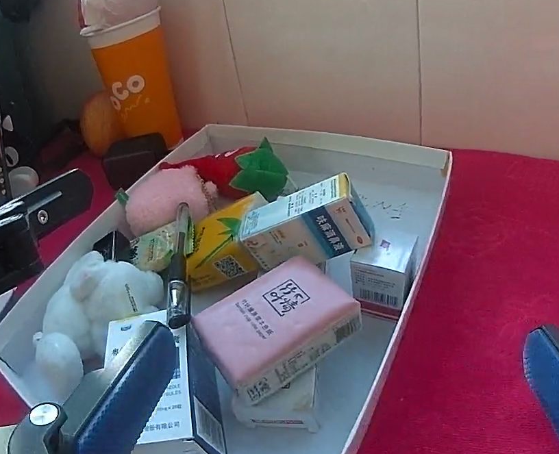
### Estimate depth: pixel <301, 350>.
around 19.5 centimeters

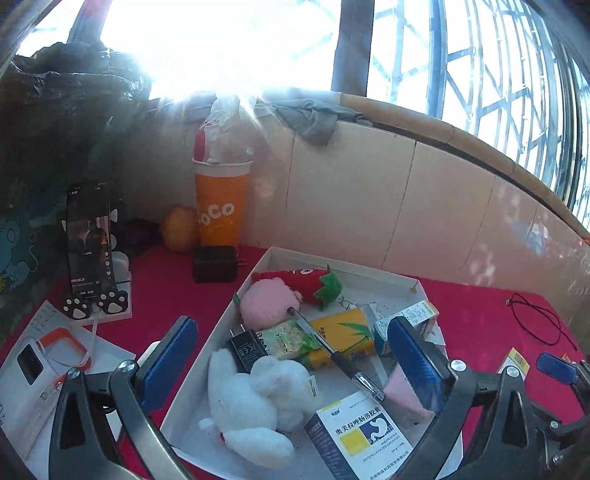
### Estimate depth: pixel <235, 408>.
around 13.6 centimeters

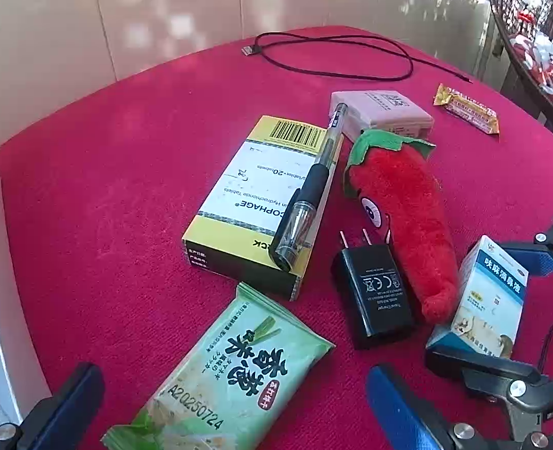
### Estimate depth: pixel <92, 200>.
around 17.9 centimeters

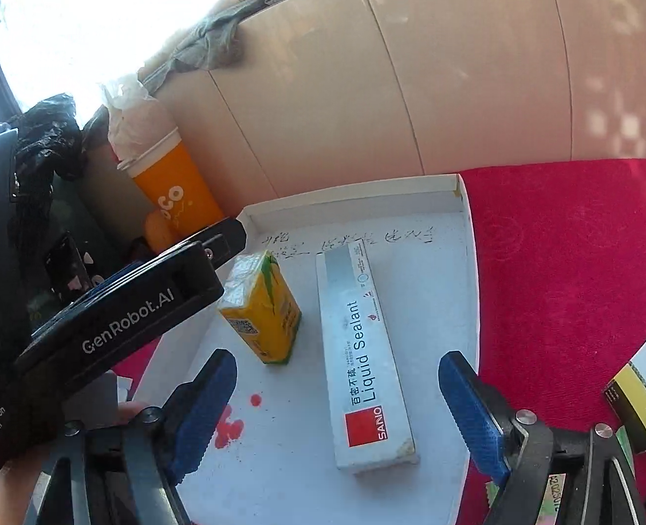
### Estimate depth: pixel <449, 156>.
around 31.5 centimeters

